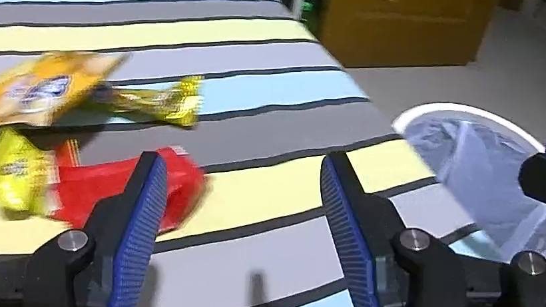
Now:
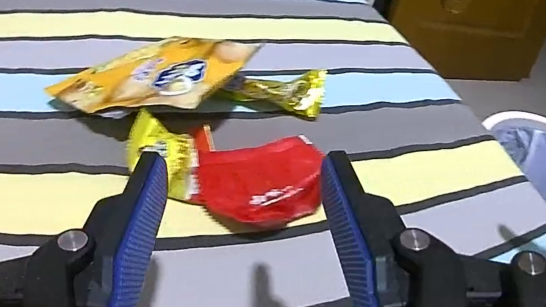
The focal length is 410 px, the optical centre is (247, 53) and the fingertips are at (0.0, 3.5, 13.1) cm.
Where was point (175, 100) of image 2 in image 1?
[33, 117]
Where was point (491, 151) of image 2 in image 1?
[394, 153]
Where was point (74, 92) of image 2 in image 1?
out of view
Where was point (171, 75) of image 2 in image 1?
[37, 92]
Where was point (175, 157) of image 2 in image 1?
[33, 175]
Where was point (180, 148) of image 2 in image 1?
[38, 165]
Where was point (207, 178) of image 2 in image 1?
[67, 194]
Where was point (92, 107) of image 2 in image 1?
out of view
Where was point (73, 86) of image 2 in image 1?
out of view
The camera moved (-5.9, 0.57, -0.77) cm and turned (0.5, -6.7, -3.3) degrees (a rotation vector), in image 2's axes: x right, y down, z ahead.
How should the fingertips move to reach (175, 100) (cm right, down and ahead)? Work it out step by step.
Same point in image 1: (33, 117)
Lens distortion: too large to triangulate
Depth ≈ 23.4 cm
Right of the camera = (x − centre x) × depth / focal length = (175 − 247) × 23.4 / 410 = -4.1 cm
Down from the camera = (y − centre y) × depth / focal length = (100 − 53) × 23.4 / 410 = 2.7 cm
Offset = (right, down, depth) − fingertips = (-4.1, 2.7, 23.4) − (0.0, 3.5, 13.1) = (-4.1, -0.8, 10.3) cm
Between the fingers? no
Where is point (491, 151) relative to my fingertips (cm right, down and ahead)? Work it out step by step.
Same point in image 1: (394, 153)
Lens distortion: too large to triangulate
Depth ≈ 29.5 cm
Right of the camera ≈ 20.6 cm
Down from the camera ≈ 8.3 cm
Offset = (right, down, depth) − fingertips = (20.6, 8.3, 29.5) − (0.0, 3.5, 13.1) = (20.6, 4.8, 16.4) cm
Between the fingers? no
